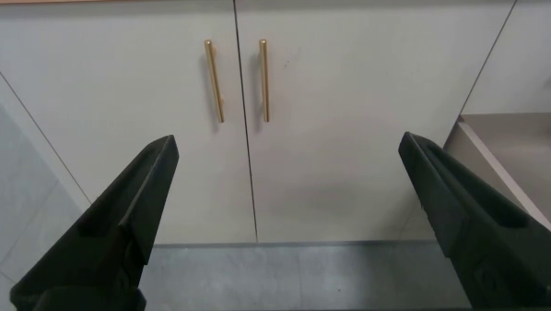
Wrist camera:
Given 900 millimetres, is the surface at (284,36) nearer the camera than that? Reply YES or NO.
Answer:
YES
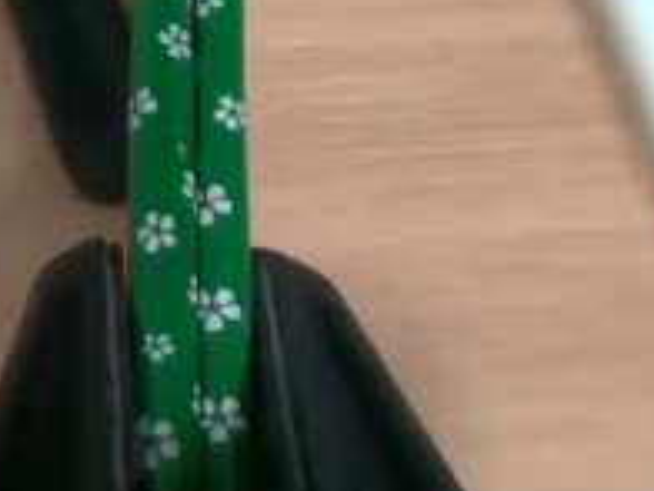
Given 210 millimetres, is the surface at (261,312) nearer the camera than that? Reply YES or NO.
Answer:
YES
